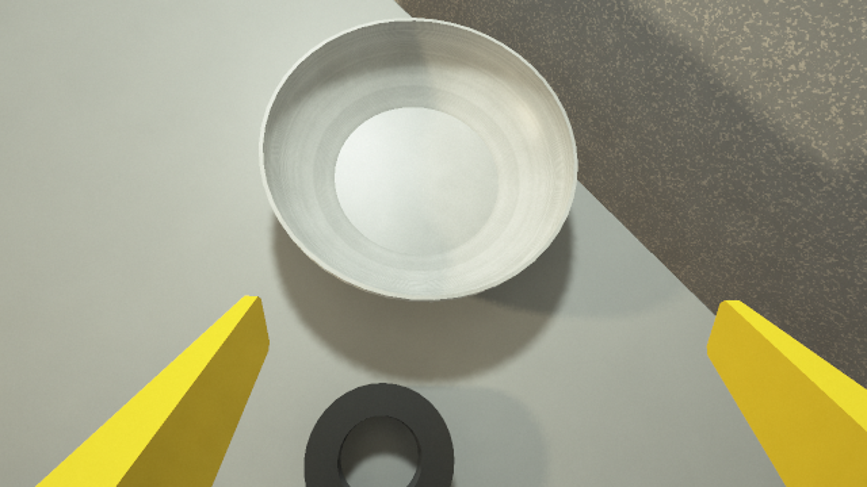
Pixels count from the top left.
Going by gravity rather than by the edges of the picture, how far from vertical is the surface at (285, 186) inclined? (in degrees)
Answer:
38 degrees.
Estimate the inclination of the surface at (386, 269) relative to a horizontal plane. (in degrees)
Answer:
34 degrees.
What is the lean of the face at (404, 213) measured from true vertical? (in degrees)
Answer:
90 degrees.
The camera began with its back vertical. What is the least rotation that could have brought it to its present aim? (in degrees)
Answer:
70 degrees.
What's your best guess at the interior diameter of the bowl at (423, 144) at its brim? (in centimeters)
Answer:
13.4 cm.
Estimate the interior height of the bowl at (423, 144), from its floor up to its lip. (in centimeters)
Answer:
3.1 cm.
